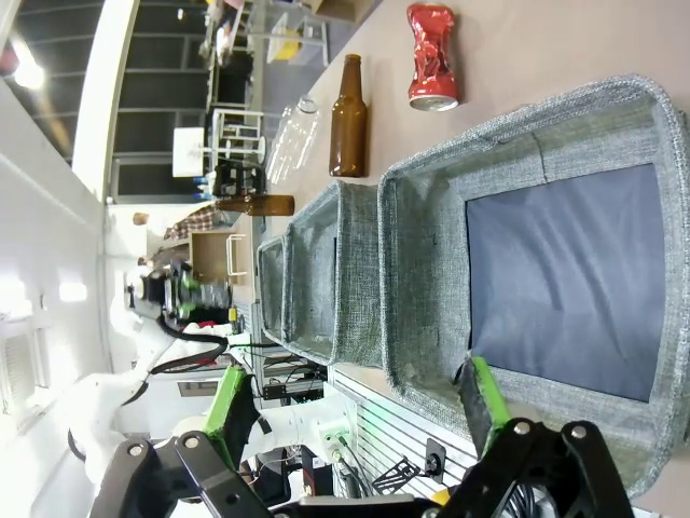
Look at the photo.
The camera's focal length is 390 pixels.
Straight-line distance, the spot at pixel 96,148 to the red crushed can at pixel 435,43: 5.6 m.
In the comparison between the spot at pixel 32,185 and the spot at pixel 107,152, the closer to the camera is the spot at pixel 32,185.
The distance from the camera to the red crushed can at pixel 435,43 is 0.4 m.
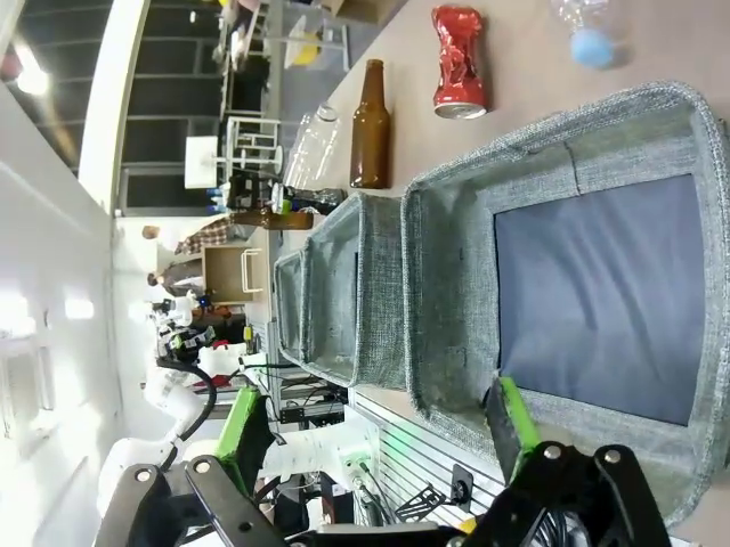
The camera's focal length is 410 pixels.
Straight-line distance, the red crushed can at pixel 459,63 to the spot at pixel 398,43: 0.2 m.
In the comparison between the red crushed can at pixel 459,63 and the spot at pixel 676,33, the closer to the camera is the spot at pixel 676,33.
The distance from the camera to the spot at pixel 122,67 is 4.4 m.
